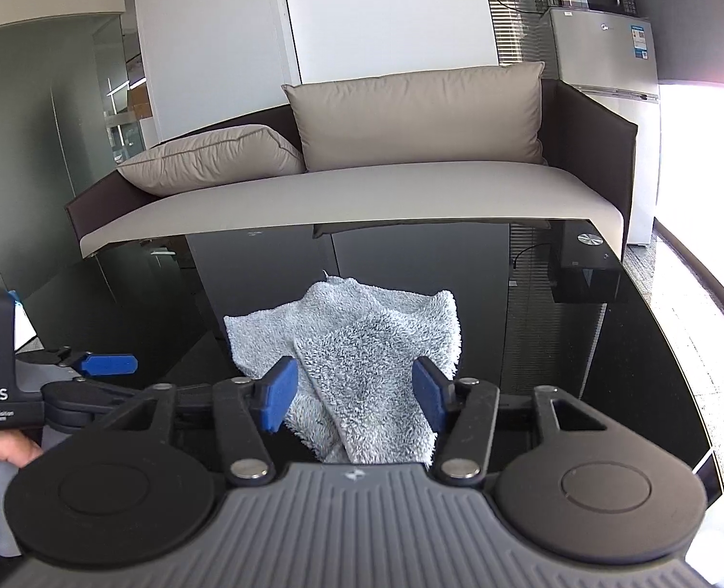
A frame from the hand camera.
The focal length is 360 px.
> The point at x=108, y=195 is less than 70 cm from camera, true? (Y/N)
N
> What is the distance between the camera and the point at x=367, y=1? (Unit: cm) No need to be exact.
Estimated at 118 cm.
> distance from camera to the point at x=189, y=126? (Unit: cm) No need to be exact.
Somewhere near 174 cm.
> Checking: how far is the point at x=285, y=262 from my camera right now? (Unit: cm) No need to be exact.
The depth is 52 cm.
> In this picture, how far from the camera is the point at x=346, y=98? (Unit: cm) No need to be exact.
The point at x=346, y=98 sits about 116 cm away.
